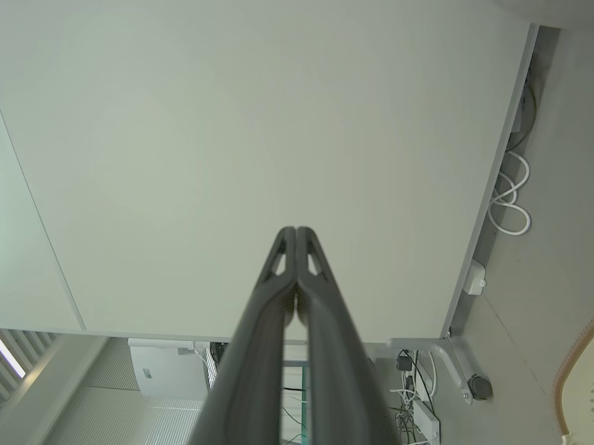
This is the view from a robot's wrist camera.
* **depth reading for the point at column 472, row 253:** 0.815 meters.
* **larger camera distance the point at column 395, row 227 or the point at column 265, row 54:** The point at column 395, row 227.
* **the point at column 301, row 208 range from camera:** 0.768 meters.
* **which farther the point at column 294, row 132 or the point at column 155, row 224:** The point at column 155, row 224.
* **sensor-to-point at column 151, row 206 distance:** 0.770 meters.
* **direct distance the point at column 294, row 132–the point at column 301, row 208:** 0.190 meters.
